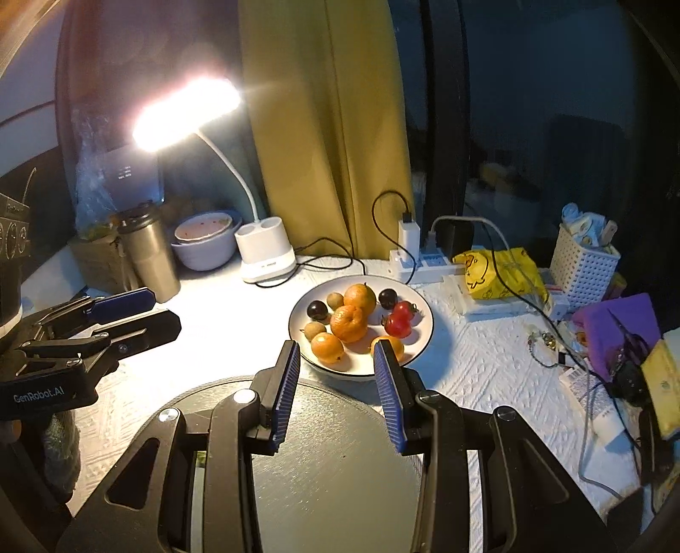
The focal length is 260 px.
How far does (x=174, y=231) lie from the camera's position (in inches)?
17.65

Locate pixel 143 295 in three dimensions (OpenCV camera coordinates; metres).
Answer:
(-0.149, 0.013, 0.162)

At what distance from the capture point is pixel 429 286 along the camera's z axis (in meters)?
0.40

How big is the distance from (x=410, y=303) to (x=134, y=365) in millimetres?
402

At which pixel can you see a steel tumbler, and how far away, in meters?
[148, 251], 0.338 meters

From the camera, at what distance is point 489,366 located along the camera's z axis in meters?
0.26

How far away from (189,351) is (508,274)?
45.1 cm

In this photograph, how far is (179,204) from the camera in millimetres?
491

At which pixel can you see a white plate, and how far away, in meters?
(425, 335), 0.287 meters

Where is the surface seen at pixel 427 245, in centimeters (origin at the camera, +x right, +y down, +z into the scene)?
(15.4, -5.7, 42.5)

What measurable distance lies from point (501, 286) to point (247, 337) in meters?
0.35

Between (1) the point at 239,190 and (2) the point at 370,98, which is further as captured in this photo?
(1) the point at 239,190

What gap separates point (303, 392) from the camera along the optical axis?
25.9 centimetres

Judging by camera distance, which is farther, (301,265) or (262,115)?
(301,265)

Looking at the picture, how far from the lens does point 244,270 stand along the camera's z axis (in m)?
0.45

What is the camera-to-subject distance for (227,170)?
1.295 feet

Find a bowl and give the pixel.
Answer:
[204, 242]

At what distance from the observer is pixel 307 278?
17.55 inches

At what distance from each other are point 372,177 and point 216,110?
250mm

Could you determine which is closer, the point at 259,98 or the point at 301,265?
the point at 259,98

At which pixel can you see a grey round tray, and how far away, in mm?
[340,468], 187 mm
